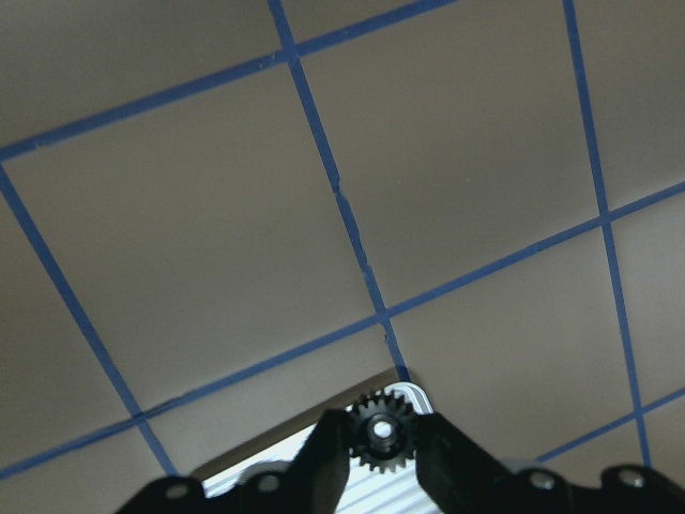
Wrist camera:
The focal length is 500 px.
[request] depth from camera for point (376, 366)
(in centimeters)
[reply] In camera coordinates, point (376, 366) has a depth of 48.0 centimeters.
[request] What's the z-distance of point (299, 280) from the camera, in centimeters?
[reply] The distance between the lens and point (299, 280) is 44.2 centimeters.
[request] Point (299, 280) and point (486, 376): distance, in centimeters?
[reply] The vector from point (299, 280) to point (486, 376) has a length of 22.1 centimeters.
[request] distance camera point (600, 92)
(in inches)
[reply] The depth of point (600, 92) is 17.8 inches.
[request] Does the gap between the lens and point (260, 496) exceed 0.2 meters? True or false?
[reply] False
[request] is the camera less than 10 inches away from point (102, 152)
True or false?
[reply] False
